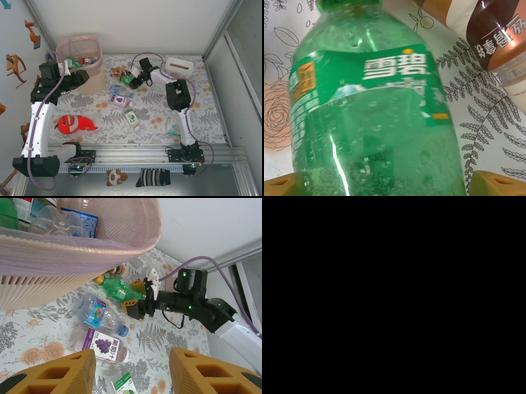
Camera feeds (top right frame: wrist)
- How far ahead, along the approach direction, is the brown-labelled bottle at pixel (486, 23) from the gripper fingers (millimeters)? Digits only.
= 26
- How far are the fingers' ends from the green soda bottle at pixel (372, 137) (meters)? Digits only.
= 0.040
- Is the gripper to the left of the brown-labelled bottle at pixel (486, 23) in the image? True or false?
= true
